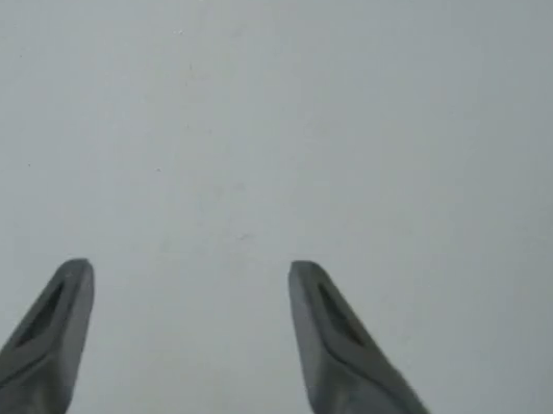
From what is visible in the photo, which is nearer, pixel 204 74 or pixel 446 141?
pixel 204 74

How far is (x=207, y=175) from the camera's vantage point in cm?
43.7

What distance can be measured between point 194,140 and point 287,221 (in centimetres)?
10.9

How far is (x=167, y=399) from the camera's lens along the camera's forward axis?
1.603 ft

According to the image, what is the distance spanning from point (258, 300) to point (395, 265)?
0.128 meters

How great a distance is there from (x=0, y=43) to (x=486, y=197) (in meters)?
0.433

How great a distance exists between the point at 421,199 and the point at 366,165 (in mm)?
59

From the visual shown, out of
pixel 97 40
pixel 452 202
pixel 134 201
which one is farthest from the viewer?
pixel 452 202

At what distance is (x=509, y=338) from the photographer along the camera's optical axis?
52.8 centimetres

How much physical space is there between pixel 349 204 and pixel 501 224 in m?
0.141

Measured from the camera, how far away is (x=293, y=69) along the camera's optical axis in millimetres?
428

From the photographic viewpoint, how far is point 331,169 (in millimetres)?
455

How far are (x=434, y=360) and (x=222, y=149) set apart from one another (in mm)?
292

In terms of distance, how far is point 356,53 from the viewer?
43.3 cm

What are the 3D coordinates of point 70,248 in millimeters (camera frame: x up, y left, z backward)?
(-37, 182, -433)

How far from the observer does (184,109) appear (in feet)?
1.376

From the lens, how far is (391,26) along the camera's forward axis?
43.3cm

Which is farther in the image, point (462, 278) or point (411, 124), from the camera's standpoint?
point (462, 278)

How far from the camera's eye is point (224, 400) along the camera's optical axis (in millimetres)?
498

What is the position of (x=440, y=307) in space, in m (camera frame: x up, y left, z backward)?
(-0.094, -0.150, -0.507)

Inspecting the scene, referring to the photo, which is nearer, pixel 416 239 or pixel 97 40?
pixel 97 40

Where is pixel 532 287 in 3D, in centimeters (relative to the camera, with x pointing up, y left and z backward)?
(-7.6, -23.5, -51.7)

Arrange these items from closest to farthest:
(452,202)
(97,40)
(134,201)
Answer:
(97,40) < (134,201) < (452,202)
